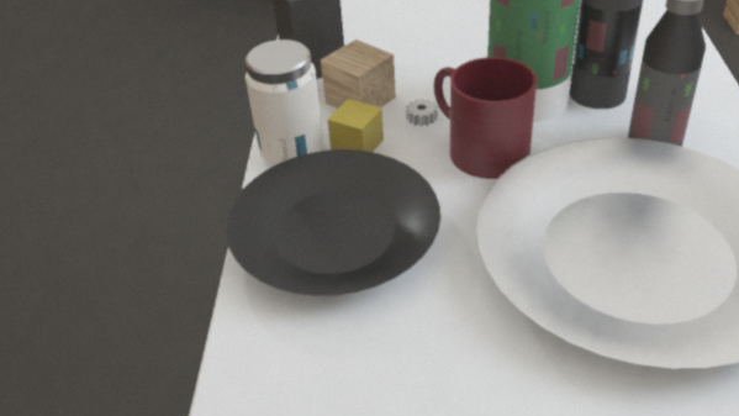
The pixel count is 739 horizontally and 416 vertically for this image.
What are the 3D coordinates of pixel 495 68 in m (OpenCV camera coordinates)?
(0.123, -0.136, 0.760)

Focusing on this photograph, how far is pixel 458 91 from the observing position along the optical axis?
0.71 metres

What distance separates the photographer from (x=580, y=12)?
0.78 meters

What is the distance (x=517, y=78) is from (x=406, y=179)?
14.8 cm

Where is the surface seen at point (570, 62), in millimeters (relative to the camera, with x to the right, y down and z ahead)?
(205, -149, 796)

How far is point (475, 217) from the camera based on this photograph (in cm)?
71.5

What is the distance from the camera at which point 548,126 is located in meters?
0.81

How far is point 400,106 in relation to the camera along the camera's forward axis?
85.6 cm

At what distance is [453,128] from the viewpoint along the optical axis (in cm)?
74.8

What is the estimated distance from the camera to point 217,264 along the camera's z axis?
5.535ft

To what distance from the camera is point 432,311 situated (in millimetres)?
636

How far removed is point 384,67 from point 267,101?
0.16 meters

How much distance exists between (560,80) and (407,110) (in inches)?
6.29

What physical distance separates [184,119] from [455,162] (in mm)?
1479

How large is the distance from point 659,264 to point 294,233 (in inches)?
12.33

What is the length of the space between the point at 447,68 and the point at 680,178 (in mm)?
240

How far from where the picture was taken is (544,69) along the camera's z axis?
30.65 inches

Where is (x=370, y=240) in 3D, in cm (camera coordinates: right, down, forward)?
(0.1, 2.8, 69.6)
